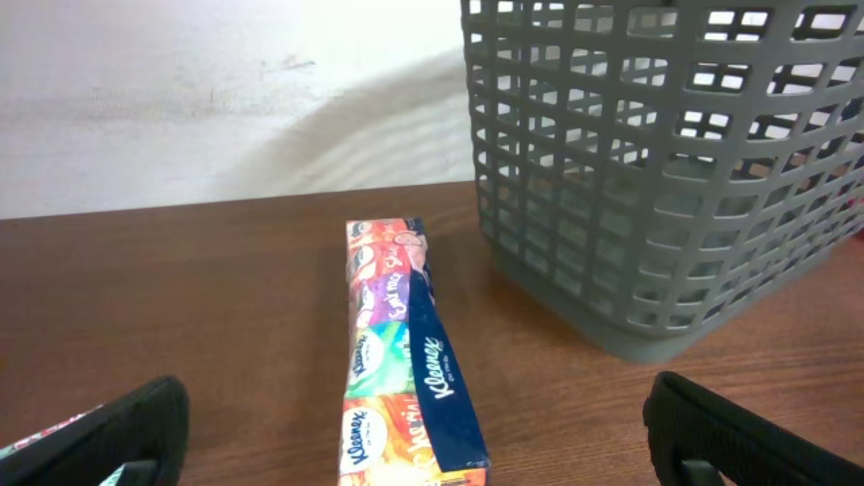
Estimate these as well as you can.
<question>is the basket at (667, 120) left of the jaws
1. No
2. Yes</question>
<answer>1. No</answer>
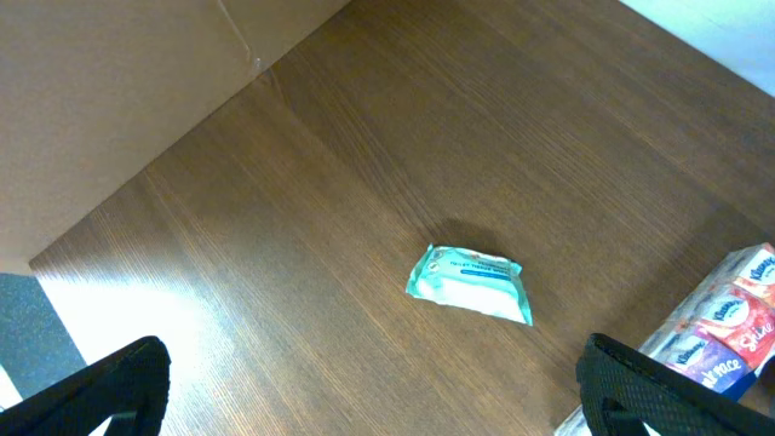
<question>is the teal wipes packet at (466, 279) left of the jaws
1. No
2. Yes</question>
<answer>1. No</answer>
